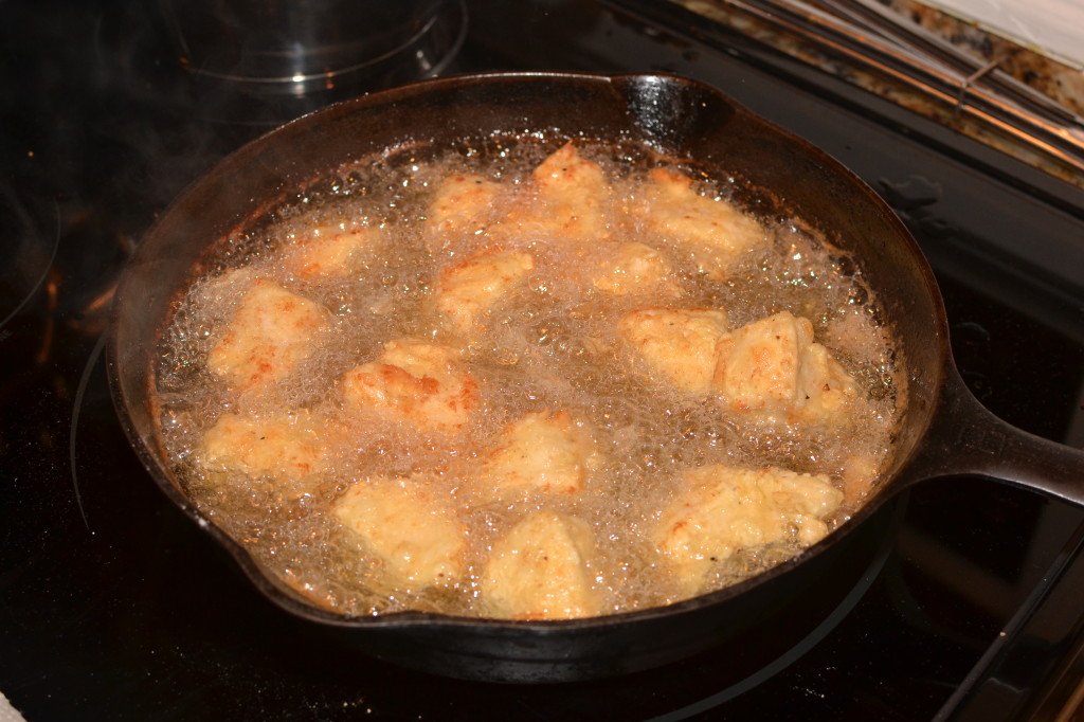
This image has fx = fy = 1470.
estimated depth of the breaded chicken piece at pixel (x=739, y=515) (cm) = 46
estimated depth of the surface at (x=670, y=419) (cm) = 50
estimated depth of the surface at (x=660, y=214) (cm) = 57
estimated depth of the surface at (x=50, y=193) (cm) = 62
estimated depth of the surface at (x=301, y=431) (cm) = 49
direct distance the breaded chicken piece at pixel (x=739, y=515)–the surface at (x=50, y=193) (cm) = 34
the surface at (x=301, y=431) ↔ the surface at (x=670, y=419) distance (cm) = 12
